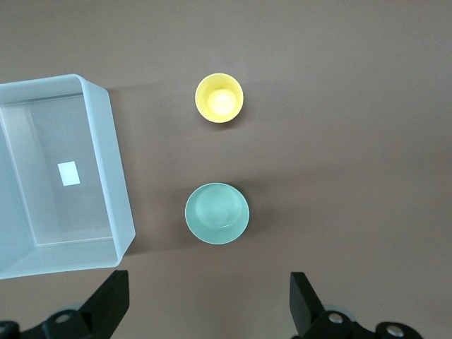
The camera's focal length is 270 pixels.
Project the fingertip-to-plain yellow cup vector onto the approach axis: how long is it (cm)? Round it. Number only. 36
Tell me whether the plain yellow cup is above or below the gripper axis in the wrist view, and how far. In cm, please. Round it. up: 17
